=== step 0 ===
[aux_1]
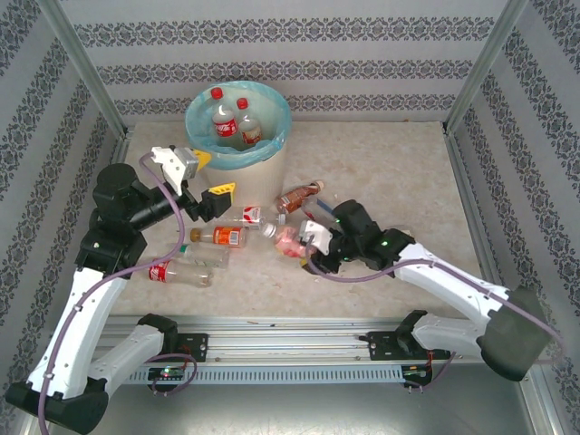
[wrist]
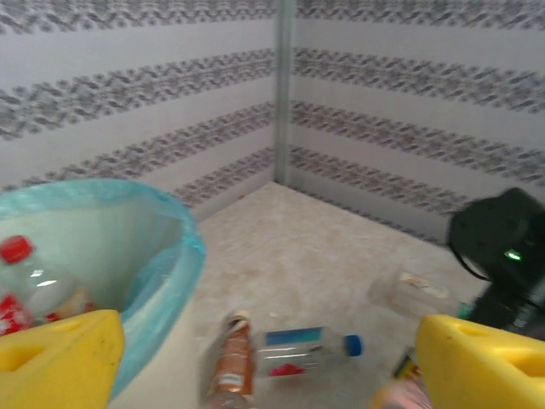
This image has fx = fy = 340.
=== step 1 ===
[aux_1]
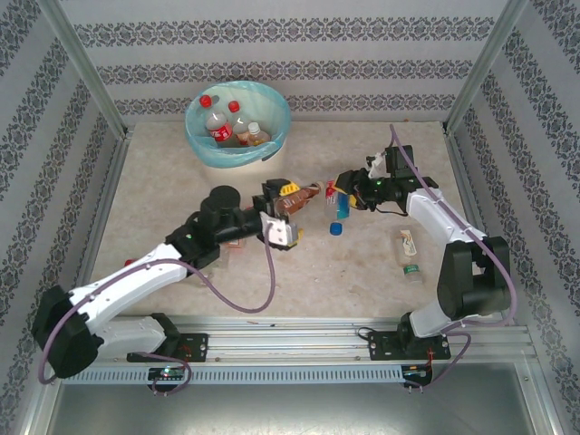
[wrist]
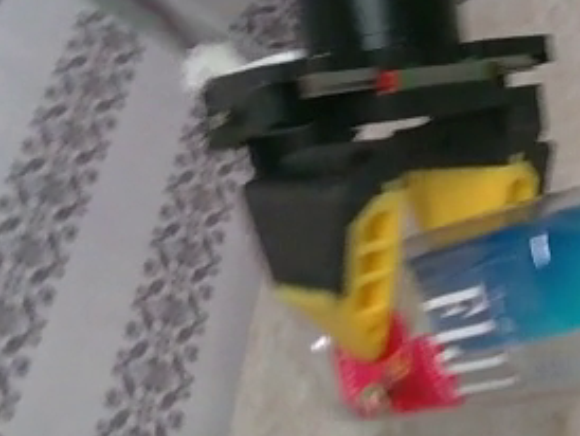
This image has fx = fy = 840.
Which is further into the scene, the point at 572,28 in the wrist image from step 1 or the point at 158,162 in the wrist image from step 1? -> The point at 158,162 in the wrist image from step 1.
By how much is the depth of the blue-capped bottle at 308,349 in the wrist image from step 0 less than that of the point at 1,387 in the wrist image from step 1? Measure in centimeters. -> 13.3 centimetres.
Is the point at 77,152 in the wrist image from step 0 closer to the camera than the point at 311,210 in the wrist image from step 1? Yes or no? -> No.
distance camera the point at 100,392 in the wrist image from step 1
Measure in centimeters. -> ~67.8 centimetres.
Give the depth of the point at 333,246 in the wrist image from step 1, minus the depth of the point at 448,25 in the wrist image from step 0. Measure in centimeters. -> -39.4 centimetres.
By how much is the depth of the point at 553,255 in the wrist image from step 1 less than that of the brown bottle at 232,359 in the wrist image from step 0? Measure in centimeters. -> 22.8 centimetres.
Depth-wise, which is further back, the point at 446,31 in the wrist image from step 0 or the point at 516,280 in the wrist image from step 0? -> The point at 446,31 in the wrist image from step 0.
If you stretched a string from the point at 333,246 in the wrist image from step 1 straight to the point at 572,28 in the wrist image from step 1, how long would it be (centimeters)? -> ~38.4 centimetres.
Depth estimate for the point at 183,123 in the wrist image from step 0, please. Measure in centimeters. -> ~72.3 centimetres.
